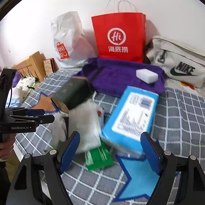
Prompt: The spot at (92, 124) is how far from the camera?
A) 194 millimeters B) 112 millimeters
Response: A

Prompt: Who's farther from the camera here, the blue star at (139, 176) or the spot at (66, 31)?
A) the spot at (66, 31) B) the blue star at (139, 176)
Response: A

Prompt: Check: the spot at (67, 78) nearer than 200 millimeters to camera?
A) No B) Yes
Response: A

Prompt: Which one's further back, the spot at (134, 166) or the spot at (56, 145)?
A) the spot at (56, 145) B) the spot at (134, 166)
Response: A

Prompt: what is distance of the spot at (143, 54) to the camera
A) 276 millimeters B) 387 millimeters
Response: B

